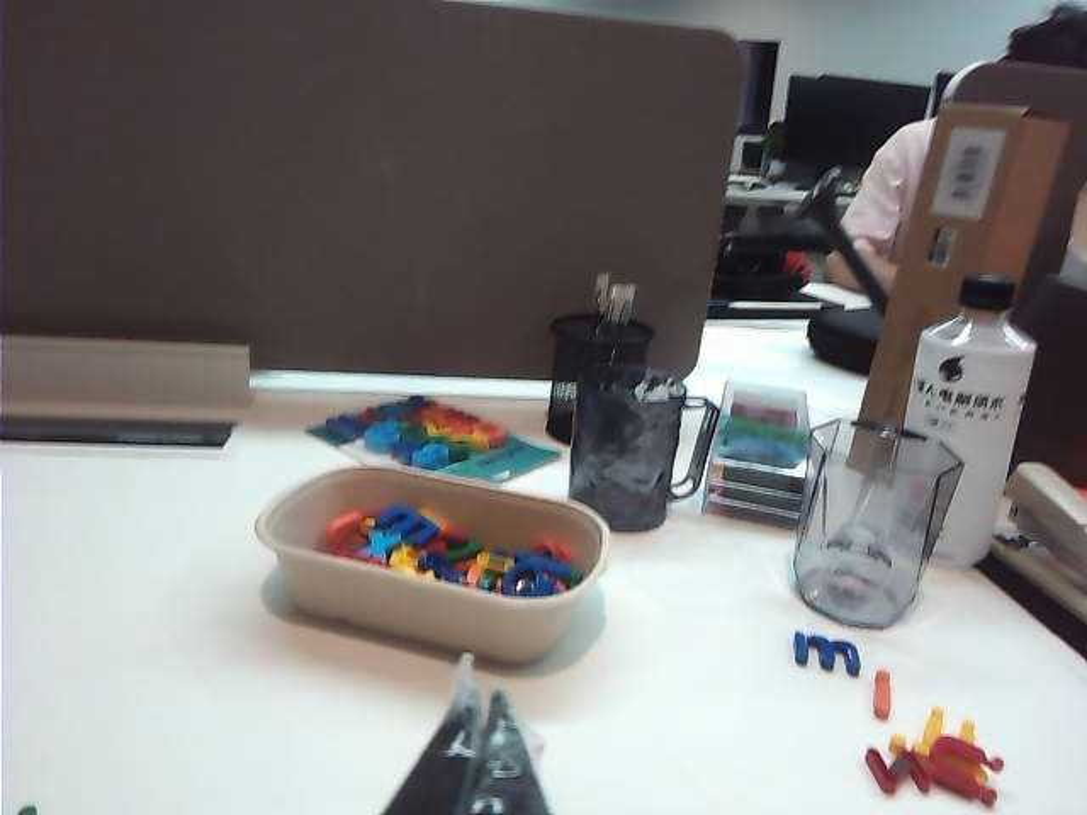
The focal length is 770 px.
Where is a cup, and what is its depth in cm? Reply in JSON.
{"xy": [880, 483], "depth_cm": 42.5}
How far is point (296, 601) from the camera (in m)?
0.414
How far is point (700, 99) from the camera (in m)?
0.669
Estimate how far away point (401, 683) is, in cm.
37.4
